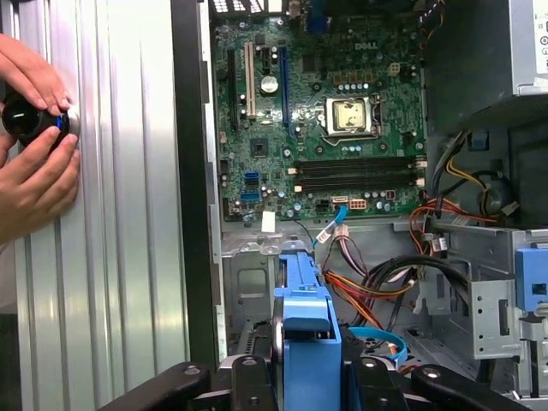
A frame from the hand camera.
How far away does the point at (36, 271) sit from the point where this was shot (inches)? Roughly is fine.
I'd say 17 in.
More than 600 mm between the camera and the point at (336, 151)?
nope
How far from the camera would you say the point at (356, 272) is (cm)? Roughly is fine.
Roughly 41 cm from the viewpoint.
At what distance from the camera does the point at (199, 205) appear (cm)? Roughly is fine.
The depth is 25 cm.
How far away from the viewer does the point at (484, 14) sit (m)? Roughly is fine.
0.29 m or so.
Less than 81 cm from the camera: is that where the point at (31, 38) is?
yep
